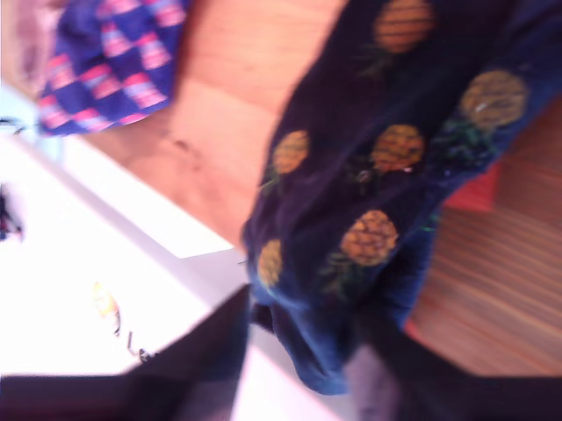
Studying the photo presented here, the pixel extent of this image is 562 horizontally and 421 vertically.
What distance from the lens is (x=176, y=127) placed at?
26.3 centimetres

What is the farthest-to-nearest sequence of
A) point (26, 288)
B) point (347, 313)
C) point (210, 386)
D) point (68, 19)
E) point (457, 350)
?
point (26, 288)
point (68, 19)
point (457, 350)
point (347, 313)
point (210, 386)

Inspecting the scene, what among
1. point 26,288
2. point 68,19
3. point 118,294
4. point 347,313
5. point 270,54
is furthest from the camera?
point 26,288

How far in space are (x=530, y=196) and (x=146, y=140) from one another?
243 millimetres

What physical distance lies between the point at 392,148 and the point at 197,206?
0.551ft

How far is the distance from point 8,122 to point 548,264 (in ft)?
1.744

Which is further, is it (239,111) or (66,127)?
(66,127)

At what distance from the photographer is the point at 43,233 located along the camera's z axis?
0.387 metres

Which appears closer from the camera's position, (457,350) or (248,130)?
(457,350)

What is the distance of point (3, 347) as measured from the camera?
1.620ft

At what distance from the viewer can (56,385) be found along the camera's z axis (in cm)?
5.6

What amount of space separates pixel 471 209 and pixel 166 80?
0.193m

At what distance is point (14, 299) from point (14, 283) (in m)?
0.020

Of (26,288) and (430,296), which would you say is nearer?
(430,296)

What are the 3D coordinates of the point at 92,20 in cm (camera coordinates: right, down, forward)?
(-11.7, -11.5, 23.9)

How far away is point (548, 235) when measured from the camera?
0.140 m

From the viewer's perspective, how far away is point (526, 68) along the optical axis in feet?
0.353

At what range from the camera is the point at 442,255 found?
16.4cm

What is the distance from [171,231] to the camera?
0.284 metres

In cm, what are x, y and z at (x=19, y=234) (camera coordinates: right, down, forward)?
(-28.2, 2.3, 42.1)

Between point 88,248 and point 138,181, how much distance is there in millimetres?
82

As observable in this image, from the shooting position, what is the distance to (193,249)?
27.0 centimetres

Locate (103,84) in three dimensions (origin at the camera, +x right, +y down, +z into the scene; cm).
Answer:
(-11.6, -8.1, 25.3)
